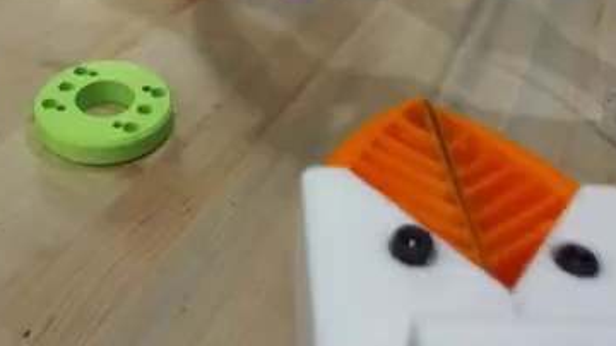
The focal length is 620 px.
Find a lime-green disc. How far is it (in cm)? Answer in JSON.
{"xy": [101, 108], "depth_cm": 43.0}
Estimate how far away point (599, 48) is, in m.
0.583
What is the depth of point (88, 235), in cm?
34.8
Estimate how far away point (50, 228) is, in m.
0.350
